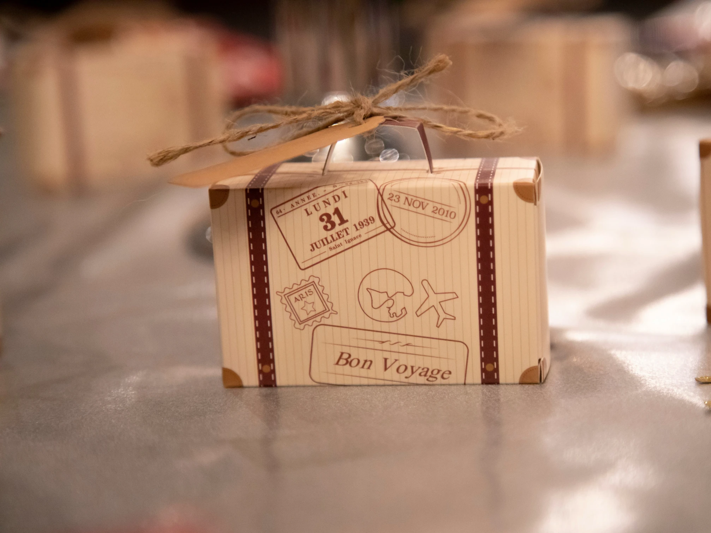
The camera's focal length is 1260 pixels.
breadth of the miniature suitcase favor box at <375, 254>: 8.0 centimetres
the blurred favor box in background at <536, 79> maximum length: 10.1 centimetres
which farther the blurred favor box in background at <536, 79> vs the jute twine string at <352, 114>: The blurred favor box in background
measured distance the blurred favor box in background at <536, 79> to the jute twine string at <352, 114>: 29.9 centimetres
